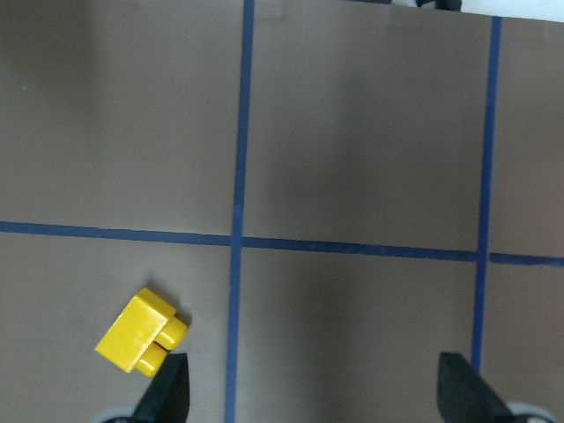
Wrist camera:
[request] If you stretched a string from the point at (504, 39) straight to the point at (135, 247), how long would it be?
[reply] 40.2 centimeters.
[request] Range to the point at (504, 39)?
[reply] 38.7 centimeters.
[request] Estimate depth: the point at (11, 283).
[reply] 38.5 centimeters.
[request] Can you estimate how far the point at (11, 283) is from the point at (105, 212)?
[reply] 11.2 centimeters.
